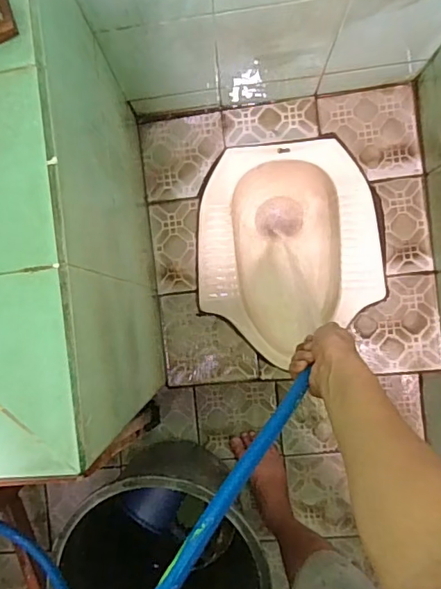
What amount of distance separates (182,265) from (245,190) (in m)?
0.22

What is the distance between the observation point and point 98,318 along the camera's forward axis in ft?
1.83

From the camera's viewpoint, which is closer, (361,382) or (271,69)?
(361,382)

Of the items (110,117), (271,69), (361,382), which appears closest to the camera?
(361,382)

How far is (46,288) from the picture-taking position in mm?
465

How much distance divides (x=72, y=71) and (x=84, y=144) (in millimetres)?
90

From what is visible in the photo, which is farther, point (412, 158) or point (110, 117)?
point (412, 158)

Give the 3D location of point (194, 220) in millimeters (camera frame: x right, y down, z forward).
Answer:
(-59, -163, 1084)

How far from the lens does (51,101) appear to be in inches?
19.26

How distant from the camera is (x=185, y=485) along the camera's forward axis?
85.5 centimetres

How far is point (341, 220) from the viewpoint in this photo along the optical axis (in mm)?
1068

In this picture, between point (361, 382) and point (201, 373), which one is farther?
point (201, 373)

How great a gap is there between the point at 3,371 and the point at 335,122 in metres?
0.90

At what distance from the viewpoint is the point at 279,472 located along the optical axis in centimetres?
119.2

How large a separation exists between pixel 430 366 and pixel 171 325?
1.818ft

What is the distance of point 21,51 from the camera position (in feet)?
1.55

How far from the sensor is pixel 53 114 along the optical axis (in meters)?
0.49

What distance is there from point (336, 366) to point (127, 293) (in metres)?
0.34

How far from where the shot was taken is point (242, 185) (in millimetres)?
1085

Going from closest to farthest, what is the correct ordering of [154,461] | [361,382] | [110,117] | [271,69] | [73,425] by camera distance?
[73,425]
[361,382]
[110,117]
[271,69]
[154,461]

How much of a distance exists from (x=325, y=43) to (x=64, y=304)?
82.5 centimetres

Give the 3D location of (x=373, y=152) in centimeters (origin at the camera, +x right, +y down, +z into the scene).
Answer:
(32.6, -30.6, 108.6)

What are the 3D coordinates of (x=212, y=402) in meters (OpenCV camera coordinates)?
(-0.023, 0.272, 1.232)
